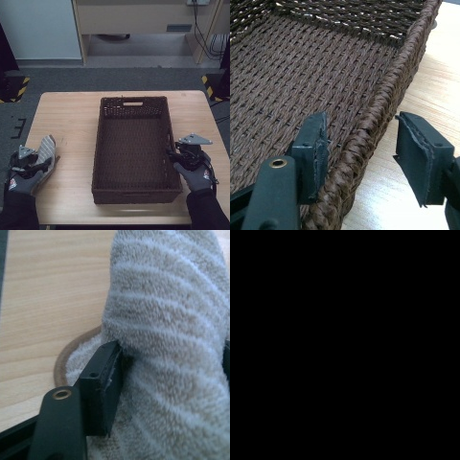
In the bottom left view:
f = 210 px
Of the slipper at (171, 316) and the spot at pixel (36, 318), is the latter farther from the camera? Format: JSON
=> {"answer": true}
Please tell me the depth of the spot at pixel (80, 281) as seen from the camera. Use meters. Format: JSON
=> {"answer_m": 0.200}
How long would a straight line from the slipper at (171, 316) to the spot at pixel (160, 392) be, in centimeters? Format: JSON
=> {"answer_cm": 3.1}
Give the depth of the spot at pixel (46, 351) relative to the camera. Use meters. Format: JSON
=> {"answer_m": 0.165}
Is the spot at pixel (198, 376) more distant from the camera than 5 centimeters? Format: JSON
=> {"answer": true}
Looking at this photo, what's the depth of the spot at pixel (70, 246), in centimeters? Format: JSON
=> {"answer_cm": 22.8}
